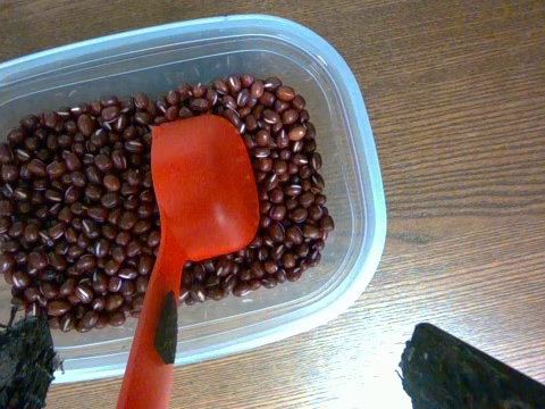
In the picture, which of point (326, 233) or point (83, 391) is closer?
point (326, 233)

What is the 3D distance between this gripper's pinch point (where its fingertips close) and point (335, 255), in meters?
0.07

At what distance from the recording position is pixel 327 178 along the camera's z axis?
0.520ft

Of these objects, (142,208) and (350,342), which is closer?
(142,208)

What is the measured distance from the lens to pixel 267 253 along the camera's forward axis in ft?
0.52

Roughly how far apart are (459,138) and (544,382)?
0.473 feet

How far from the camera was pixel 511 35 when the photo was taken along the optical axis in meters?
0.22

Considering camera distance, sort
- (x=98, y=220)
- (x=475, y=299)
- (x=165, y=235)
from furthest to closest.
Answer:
(x=475, y=299) → (x=98, y=220) → (x=165, y=235)

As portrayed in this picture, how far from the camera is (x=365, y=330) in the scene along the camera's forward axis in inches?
8.26

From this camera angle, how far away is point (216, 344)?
12.9 centimetres

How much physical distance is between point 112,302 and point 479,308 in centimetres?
19.5

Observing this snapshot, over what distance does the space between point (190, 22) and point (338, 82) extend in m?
0.06

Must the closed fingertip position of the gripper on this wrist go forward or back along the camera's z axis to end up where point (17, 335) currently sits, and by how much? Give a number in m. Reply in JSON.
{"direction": "back", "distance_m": 0.019}

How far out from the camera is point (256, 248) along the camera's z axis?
0.16 m

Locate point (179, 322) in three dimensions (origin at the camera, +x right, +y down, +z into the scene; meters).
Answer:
(-0.035, 0.044, 0.135)

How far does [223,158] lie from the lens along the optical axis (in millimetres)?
139

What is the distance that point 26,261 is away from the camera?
5.39 inches

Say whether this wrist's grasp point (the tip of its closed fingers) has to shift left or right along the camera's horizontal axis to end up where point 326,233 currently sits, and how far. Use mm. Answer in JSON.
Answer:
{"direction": "right", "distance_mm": 32}

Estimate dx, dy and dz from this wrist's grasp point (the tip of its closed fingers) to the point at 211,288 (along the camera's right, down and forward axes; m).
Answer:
(-0.015, 0.000, 0.059)

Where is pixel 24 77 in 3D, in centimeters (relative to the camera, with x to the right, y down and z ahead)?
(-8.9, -4.6, 12.3)

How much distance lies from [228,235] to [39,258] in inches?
2.99

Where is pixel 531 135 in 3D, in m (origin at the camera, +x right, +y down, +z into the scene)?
(0.146, -0.039, 0.223)

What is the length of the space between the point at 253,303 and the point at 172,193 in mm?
54

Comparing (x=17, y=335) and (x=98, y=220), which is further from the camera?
(x=98, y=220)

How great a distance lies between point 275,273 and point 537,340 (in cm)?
16.7

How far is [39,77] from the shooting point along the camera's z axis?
0.12 m

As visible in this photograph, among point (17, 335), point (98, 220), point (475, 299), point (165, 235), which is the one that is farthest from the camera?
point (475, 299)
